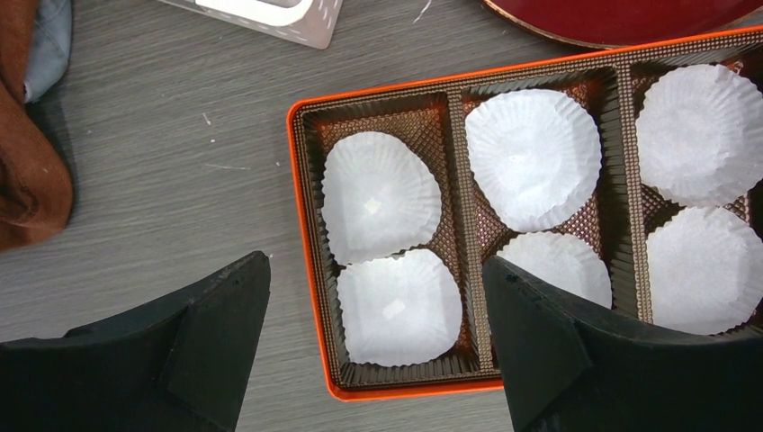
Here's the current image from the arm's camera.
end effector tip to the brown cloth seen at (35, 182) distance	12.0 inches.
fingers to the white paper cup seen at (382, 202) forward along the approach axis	4.6 inches.
